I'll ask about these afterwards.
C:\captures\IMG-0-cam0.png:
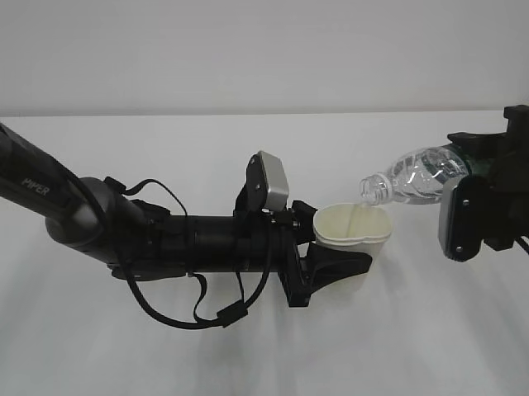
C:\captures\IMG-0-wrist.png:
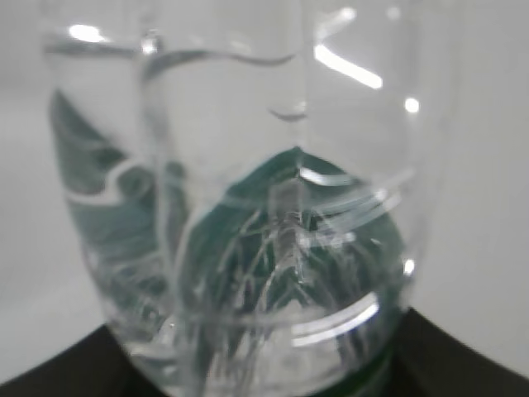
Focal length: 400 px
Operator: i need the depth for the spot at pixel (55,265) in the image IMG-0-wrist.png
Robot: 247 mm
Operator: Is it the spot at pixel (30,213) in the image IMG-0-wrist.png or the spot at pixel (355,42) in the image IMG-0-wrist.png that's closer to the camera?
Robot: the spot at pixel (30,213) in the image IMG-0-wrist.png
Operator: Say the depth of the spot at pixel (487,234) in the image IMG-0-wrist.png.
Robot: 326 mm
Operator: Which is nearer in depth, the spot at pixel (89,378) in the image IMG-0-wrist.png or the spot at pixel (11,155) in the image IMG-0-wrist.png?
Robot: the spot at pixel (89,378) in the image IMG-0-wrist.png
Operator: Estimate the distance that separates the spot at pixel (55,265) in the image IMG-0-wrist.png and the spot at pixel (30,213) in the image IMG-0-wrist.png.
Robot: 39 mm
